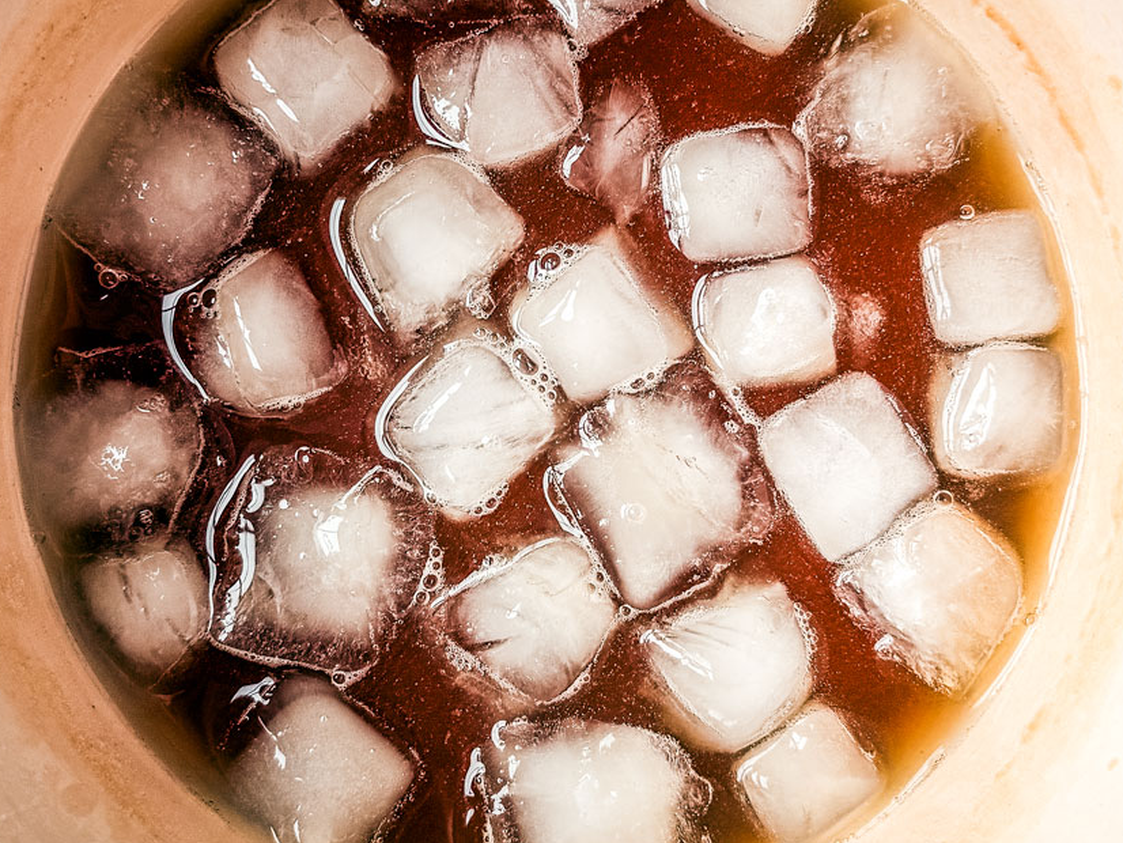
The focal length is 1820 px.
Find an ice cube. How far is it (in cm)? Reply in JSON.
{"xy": [664, 488], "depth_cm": 26.9}
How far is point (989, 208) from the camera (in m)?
0.282
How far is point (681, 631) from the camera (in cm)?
27.3
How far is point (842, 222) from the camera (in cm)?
27.9
